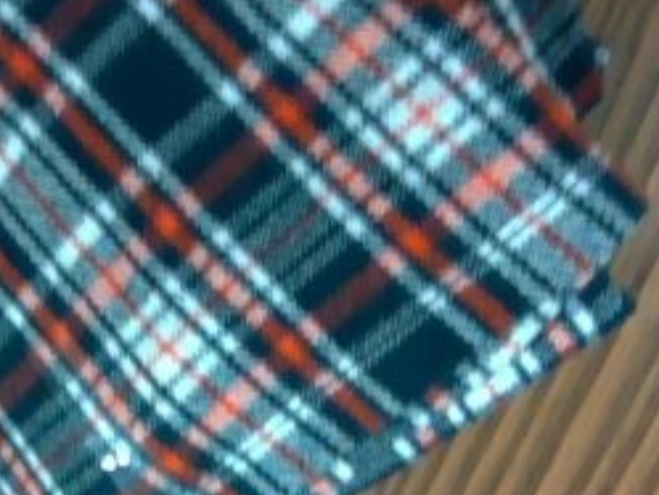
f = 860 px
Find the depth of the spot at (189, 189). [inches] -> I'd estimate 7.4in.
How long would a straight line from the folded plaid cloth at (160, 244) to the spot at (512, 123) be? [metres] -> Around 0.078m, point to point.
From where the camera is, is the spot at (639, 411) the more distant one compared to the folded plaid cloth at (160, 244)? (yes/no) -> Yes
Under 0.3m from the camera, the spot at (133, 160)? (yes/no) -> Yes
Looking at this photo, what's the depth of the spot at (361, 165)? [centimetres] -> About 18.6cm from the camera.
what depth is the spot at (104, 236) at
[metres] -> Around 0.191m.
